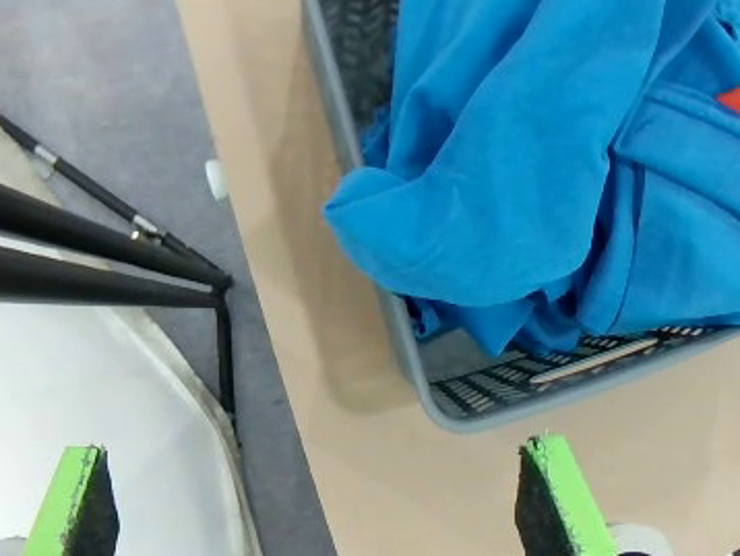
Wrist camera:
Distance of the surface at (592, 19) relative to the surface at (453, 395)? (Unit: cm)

23.5

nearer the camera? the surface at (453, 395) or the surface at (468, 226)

surface at (468, 226)

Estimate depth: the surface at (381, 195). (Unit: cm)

34.0

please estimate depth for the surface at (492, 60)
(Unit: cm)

32.7

